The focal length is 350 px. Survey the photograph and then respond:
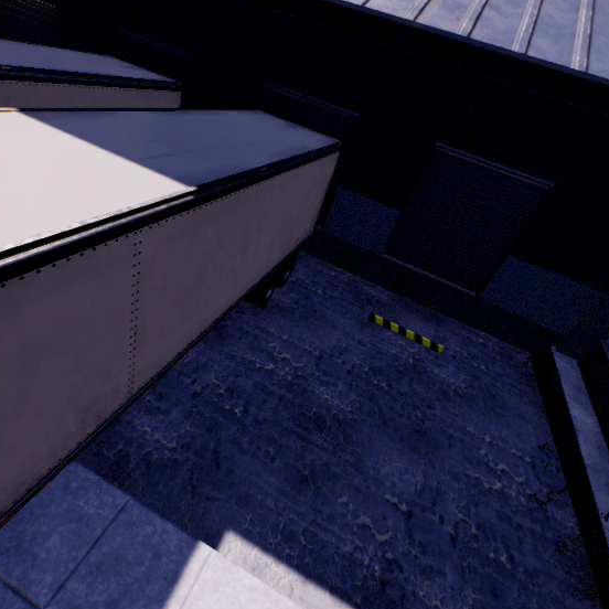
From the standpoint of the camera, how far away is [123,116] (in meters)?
5.32

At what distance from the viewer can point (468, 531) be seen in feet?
20.5

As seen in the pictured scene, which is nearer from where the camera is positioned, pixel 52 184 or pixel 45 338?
pixel 45 338

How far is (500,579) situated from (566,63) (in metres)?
6.92

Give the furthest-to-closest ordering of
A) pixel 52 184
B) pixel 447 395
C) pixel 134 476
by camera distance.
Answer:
1. pixel 447 395
2. pixel 134 476
3. pixel 52 184

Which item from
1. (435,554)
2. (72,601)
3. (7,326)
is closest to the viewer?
(7,326)

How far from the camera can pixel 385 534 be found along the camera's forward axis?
5.77 metres

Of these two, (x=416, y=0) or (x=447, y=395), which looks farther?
(x=447, y=395)

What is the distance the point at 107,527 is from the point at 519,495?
7.14 m

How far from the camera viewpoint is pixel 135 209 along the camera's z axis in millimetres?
3032

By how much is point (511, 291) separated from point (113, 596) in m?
10.5

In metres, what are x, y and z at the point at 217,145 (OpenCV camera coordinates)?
(-1.41, -2.60, 5.57)

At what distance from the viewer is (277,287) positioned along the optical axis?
1024cm

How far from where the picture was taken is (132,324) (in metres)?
3.86

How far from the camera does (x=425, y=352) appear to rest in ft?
32.4

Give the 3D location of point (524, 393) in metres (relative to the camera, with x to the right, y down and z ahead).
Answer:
(5.81, 2.33, 9.73)

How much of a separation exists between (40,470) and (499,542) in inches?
273

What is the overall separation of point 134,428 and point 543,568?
710 cm

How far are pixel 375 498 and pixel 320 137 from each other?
8.15 m

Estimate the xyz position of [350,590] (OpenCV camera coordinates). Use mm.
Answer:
(614, 3907, 5038)

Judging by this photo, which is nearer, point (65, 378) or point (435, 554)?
point (65, 378)

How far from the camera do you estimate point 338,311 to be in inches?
401

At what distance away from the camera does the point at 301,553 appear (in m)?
5.20
